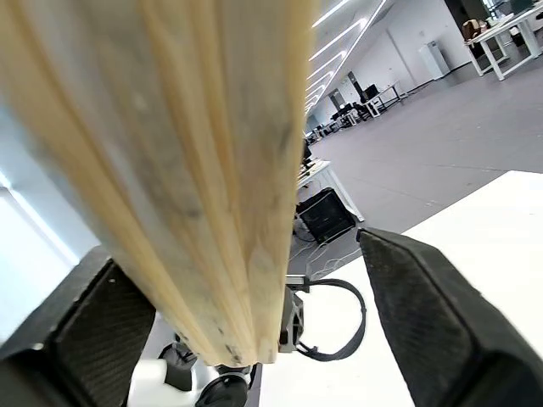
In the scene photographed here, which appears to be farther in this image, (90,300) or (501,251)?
(501,251)

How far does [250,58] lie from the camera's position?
0.063 meters

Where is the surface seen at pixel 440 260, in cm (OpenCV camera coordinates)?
(4.5, 1.0, 6.7)

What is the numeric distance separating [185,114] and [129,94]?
0.045ft

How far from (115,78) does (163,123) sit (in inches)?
0.58

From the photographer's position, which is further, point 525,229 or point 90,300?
point 525,229

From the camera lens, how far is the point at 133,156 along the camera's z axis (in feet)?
0.220

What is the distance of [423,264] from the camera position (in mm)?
66

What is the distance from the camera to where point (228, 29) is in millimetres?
60

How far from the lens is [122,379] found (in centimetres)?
7.1

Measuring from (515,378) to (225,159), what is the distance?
0.267ft

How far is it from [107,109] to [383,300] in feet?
0.308

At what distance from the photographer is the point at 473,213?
55.4cm

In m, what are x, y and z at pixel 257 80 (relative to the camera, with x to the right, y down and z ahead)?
(-0.003, -0.035, 0.065)

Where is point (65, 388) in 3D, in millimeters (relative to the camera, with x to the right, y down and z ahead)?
(-49, 41, 61)

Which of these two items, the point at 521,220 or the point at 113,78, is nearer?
the point at 113,78

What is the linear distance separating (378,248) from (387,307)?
0.018 metres

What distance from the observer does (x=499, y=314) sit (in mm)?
60

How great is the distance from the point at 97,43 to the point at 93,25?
0.045 ft

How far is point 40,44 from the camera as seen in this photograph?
6.4 cm

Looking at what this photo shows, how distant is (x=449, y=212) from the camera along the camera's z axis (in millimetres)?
605
